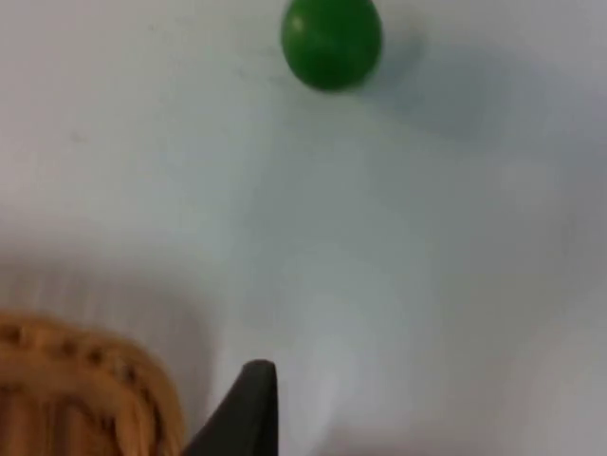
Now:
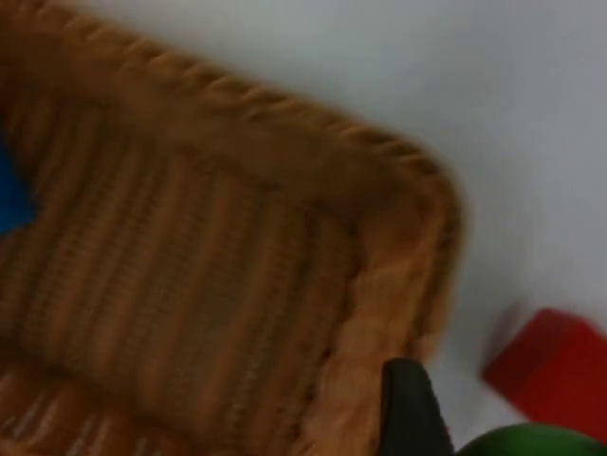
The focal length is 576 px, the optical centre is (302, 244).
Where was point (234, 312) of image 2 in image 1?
out of view
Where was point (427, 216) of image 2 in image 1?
[133, 416]
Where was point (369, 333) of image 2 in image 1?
out of view
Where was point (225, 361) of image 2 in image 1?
out of view
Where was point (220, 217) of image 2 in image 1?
out of view
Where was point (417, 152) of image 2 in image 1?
[111, 346]
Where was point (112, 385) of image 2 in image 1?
out of view
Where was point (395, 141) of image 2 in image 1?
[83, 339]
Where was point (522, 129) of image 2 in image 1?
[279, 257]
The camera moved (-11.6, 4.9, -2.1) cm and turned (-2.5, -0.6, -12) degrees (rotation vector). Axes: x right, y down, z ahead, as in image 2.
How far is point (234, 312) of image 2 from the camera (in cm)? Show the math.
Same point in image 1: out of view, so can't triangulate
Depth ~ 27.2 cm
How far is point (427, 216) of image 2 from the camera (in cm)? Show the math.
Same point in image 1: (133, 416)
Lens distortion: small
Corrected for the turn = (133, 416) rotated by (2.5, 0.6, 12) degrees = (112, 351)
Disparity in x = 112 - 427 = -315 px
Pixels from centre = 112 - 302 = -190 px
Depth = (focal length * move right - pixels from centre * move ahead) / disparity = (576 * (-11.6) - (-190) * (-2.1)) / (-315) = (-6681.6 - 399) / (-315) = -7080.6 / (-315) = 22.5 cm
